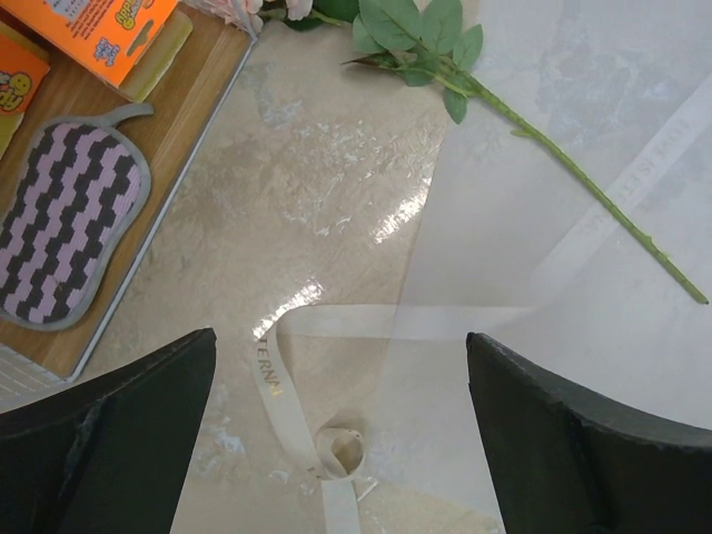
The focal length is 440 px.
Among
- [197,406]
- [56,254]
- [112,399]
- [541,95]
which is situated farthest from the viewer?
[541,95]

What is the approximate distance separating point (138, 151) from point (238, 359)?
0.168 meters

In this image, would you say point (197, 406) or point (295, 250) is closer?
point (197, 406)

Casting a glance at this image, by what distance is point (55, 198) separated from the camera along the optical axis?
11.80 inches

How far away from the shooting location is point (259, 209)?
0.329 meters

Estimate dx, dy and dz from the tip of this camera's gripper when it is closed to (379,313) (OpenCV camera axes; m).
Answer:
(0.021, 0.007, 0.175)

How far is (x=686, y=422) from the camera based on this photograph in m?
0.312

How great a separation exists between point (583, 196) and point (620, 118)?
0.214 ft

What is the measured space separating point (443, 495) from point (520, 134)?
0.274 meters

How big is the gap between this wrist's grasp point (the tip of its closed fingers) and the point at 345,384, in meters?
0.184

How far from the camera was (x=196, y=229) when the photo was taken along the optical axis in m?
0.330

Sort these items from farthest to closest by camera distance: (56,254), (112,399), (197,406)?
1. (56,254)
2. (197,406)
3. (112,399)

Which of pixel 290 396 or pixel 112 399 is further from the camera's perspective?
pixel 290 396

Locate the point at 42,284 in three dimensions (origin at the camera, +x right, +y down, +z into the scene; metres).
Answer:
(-0.223, 0.009, 0.299)

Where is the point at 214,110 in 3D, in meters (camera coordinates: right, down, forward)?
(-0.114, -0.122, 0.329)

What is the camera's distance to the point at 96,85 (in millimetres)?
320

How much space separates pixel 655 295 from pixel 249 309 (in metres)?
0.301

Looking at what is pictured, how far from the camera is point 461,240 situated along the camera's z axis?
32.2 centimetres

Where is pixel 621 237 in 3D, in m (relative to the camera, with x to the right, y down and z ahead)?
(0.191, -0.024, 0.318)

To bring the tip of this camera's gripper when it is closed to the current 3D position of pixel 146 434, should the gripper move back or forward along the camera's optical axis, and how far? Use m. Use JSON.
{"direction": "back", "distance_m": 0.049}

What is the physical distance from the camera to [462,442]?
0.318 meters

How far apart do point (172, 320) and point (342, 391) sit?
139 millimetres

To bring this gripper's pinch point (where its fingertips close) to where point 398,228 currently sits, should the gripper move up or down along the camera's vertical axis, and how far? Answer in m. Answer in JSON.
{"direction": "up", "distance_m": 0.056}

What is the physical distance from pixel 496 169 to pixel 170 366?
27.7 cm

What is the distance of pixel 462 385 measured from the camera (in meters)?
0.319

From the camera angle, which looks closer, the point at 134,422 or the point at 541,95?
the point at 134,422

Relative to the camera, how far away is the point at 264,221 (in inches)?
12.94
